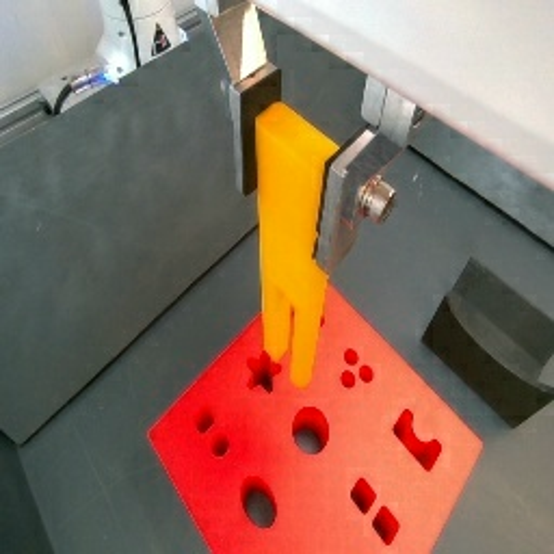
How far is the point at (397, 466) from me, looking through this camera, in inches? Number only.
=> 12.3
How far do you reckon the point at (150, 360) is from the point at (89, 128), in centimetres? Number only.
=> 21.5
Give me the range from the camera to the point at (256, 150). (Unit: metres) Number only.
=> 0.145
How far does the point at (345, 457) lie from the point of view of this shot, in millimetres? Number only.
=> 317
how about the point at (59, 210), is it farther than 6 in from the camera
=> yes
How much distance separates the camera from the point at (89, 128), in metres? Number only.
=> 0.383
